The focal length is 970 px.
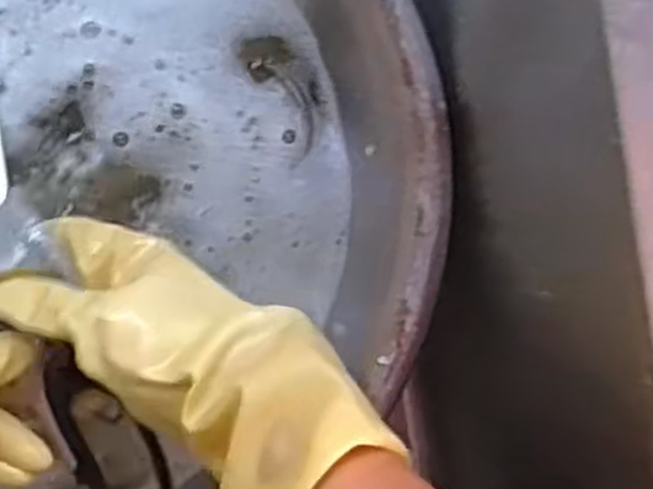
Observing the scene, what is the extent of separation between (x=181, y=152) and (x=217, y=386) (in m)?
0.181

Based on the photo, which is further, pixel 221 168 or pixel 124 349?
pixel 221 168

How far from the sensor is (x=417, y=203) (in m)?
0.499

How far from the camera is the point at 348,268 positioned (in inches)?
21.69

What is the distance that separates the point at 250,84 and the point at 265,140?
3.5 cm

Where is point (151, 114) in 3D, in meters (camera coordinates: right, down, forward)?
(-0.099, -0.074, 0.539)

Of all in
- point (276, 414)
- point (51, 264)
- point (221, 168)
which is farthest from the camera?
point (221, 168)

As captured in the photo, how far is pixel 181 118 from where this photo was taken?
0.543 metres

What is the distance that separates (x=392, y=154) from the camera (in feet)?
1.688

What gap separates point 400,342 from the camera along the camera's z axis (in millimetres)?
494

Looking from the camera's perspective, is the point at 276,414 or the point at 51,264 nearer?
the point at 276,414

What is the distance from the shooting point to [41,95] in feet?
1.717

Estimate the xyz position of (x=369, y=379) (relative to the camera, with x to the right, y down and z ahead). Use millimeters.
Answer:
(20, 67, 500)

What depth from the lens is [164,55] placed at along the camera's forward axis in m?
0.540

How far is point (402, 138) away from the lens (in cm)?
50.5

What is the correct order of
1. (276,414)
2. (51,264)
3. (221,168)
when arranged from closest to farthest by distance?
1. (276,414)
2. (51,264)
3. (221,168)

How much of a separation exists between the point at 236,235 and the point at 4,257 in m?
0.143

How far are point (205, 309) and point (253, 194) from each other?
0.140 meters

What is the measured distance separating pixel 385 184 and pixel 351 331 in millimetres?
80

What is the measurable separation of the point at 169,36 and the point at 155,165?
0.244ft

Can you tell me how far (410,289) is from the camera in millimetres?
498

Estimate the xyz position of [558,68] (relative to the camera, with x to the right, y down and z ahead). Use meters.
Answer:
(0.091, -0.071, 0.399)
